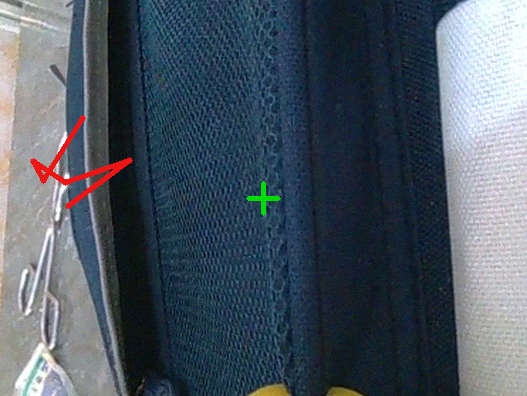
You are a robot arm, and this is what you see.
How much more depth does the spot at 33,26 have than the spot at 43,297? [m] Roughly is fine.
0.10
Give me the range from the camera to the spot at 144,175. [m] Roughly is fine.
0.14
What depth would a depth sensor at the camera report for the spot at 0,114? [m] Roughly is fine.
0.68
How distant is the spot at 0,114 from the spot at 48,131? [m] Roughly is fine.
0.20
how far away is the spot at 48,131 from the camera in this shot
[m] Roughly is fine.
0.53
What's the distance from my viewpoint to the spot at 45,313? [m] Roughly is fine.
0.49
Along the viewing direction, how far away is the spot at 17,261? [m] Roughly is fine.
0.56
